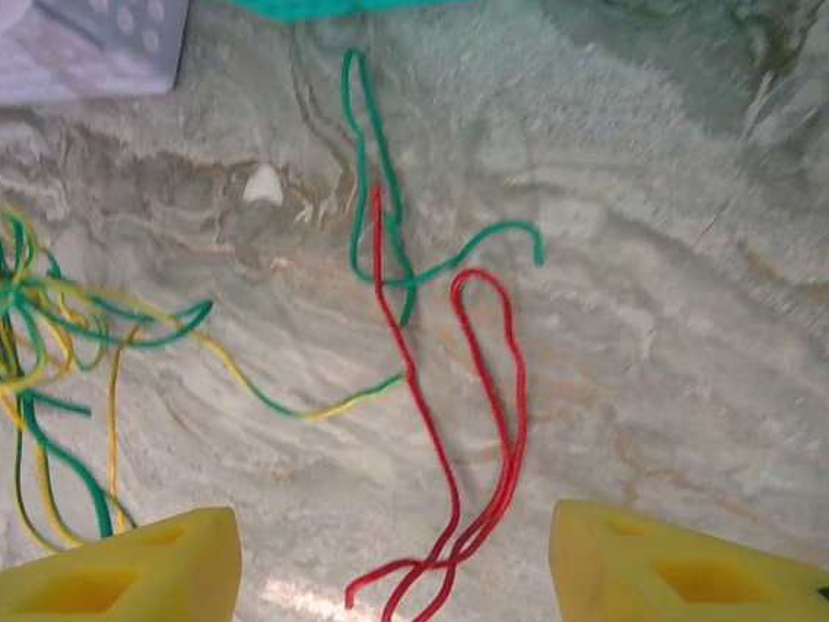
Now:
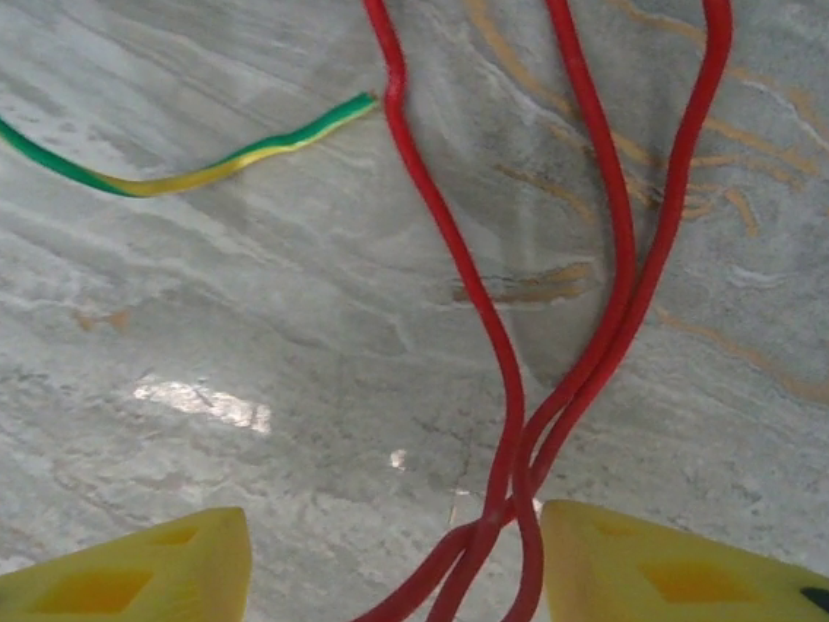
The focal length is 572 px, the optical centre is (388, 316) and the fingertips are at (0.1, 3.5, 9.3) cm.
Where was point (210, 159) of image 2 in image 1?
[338, 401]
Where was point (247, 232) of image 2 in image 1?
[352, 433]
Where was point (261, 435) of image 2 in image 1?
[356, 536]
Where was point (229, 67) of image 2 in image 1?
[346, 363]
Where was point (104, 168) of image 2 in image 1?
[293, 405]
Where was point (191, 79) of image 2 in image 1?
[331, 368]
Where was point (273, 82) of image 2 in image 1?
[364, 369]
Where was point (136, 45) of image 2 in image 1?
[309, 355]
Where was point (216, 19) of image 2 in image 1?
[342, 344]
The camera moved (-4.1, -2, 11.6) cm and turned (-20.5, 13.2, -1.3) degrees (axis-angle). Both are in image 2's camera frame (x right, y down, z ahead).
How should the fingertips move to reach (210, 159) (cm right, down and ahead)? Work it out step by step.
Same point in image 1: (338, 401)
Lens distortion: small, but the shift is too small to rely on once the turn is undone
Depth by eye: about 10.0 cm
Right of the camera = (x - centre x) * depth / focal length = (210 - 388) * 10.0 / 572 = -3.1 cm
Down from the camera = (y - centre y) * depth / focal length = (159 - 316) * 10.0 / 572 = -2.7 cm
From the fingertips = (right, down, depth) - fingertips = (-3.1, -2.7, 10.0) - (0.1, 3.5, 9.3) = (-3.2, -6.2, 0.7) cm
Between the fingers? no
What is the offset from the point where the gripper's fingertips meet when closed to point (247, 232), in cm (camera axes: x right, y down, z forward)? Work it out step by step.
Same point in image 1: (352, 433)
Lens distortion: small
Corrected for the turn = (352, 433) rotated by (20.5, -13.2, 1.3) degrees = (214, 223)
Shift in x = 214 - 247 = -33 px
Pixels from centre = 214 - 388 = -174 px
Depth = (focal length * move right - pixels from centre * move ahead) / shift = (572 * (-4.1) - (-174) * 11.6) / (-33) = (-2345.2 - (-2018.4)) / (-33) = -326.8 / (-33) = 9.9 cm
Right of the camera = (x - centre x) * depth / focal length = (247 - 388) * 9.9 / 572 = -2.4 cm
Down from the camera = (y - centre y) * depth / focal length = (232 - 316) * 9.9 / 572 = -1.5 cm
From the fingertips = (right, down, depth) - fingertips = (-2.4, -1.5, 9.9) - (0.1, 3.5, 9.3) = (-2.5, -5.0, 0.6) cm
Between the fingers? no
